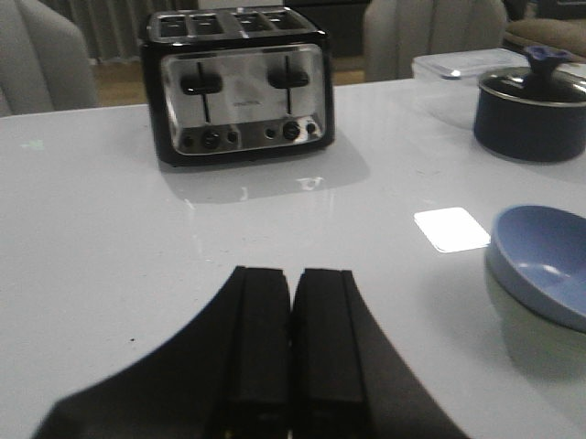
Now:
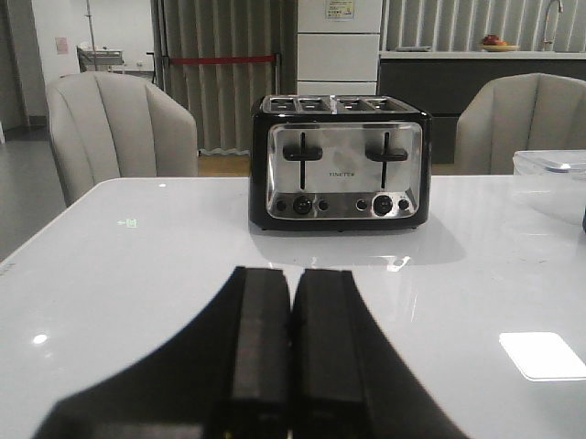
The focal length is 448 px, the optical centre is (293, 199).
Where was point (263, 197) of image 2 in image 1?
[167, 133]
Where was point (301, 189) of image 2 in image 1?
[207, 123]
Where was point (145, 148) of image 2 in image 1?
[28, 72]
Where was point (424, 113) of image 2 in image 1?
[322, 32]
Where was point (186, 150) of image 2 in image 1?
[78, 70]
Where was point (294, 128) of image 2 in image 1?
[188, 58]
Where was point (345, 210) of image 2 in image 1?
[255, 140]
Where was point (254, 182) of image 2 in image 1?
[155, 120]
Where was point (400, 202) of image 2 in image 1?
[307, 126]
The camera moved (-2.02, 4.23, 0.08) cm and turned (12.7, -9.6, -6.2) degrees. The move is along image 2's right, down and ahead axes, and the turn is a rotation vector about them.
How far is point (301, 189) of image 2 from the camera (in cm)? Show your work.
Same point in image 1: (207, 123)
Lens distortion: small
Without the rotation = (207, 123) rotated by (-12.7, 9.6, 6.2) degrees = (287, 219)
Disparity in y = 219 − 189 = 30 px
Pixels from centre = 219 − 199 = 20 px
Depth = (focal length × move down − pixels from centre × move ahead) ÷ disparity = (448 × 4.23 − 20 × 0.08) ÷ 30 = (1895.04 − 1.6) ÷ 30 = 1893.44 ÷ 30 = 63.1 cm
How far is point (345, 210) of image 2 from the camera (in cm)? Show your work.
Same point in image 1: (255, 140)
Lens distortion: small
Without the rotation = (255, 140) rotated by (-12.7, 9.6, 6.2) degrees = (332, 240)
Disparity in y = 240 − 210 = 30 px
Pixels from centre = 240 − 199 = 41 px
Depth = (focal length × move down − pixels from centre × move ahead) ÷ disparity = (448 × 4.23 − 41 × 0.08) ÷ 30 = (1895.04 − 3.28) ÷ 30 = 1891.76 ÷ 30 = 63.1 cm
